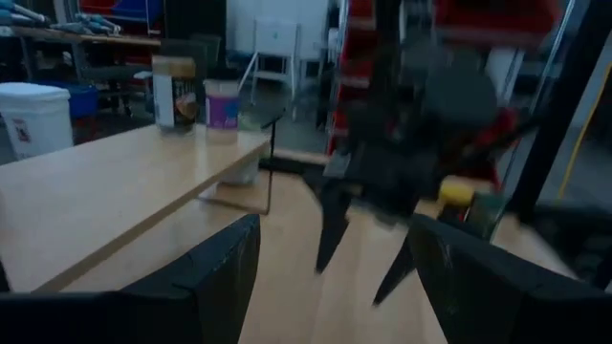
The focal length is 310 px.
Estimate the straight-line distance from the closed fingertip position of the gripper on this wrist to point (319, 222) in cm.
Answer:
45.1

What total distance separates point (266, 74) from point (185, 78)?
15.716 ft

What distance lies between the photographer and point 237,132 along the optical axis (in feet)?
1.538

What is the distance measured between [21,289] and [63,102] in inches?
106.01

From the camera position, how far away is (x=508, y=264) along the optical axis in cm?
6.9

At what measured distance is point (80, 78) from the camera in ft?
9.940

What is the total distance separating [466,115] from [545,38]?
199.3cm

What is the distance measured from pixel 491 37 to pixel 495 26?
0.196ft

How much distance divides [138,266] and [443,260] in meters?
0.420

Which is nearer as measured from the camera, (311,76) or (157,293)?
(157,293)

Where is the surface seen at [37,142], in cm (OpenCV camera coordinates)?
(-193.7, -23.1, 219.5)

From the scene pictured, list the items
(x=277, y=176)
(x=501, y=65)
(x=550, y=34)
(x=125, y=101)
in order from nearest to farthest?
1. (x=277, y=176)
2. (x=550, y=34)
3. (x=501, y=65)
4. (x=125, y=101)

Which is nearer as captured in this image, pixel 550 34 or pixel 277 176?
pixel 277 176

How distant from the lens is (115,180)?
30.7cm

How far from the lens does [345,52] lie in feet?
6.340

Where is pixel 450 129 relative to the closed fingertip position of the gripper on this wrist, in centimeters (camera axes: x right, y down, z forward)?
(10.8, -5.7, 14.5)

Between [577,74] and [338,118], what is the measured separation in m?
1.503

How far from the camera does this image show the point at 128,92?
3.494m

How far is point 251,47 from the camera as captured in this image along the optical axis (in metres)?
4.836

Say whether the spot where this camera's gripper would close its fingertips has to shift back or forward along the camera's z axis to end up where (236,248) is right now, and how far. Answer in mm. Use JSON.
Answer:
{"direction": "back", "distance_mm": 30}

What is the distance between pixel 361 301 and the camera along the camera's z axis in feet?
1.268

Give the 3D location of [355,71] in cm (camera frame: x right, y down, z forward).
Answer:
(28.7, -63.2, 187.8)

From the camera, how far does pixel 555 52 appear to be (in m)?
1.870

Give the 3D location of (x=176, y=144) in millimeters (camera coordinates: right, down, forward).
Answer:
(-182, -42, 428)

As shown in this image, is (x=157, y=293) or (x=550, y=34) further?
(x=550, y=34)

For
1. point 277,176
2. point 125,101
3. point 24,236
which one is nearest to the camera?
point 24,236

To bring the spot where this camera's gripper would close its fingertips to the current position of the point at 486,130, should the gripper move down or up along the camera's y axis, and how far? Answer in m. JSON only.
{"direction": "up", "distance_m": 0.055}
